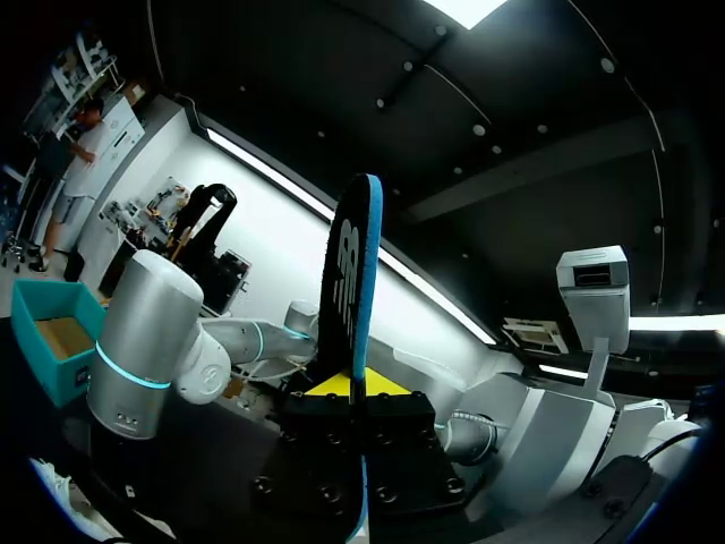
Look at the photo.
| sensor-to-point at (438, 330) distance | 3.85 m. |
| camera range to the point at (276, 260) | 2.97 m. |
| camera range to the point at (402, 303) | 3.64 m. |
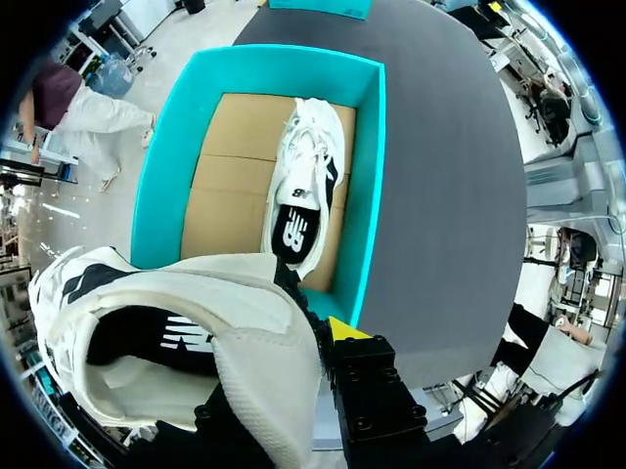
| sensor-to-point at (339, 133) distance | 0.29 m. |
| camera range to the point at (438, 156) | 0.37 m. |
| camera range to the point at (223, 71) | 0.25 m. |
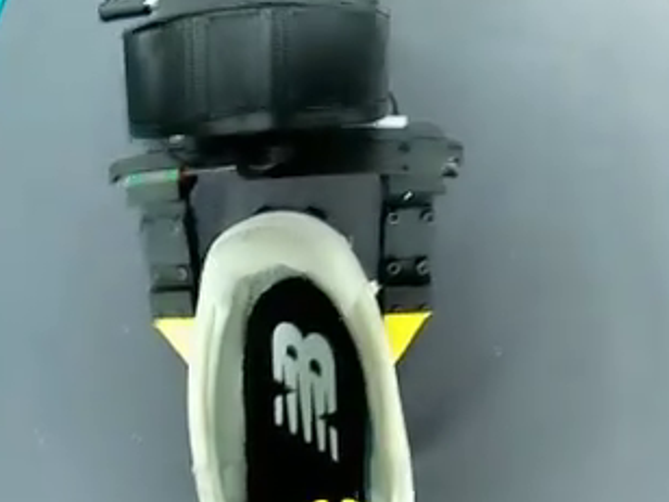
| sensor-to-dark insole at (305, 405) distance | 0.19 m. |
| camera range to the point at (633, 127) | 0.29 m. |
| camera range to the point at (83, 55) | 0.27 m. |
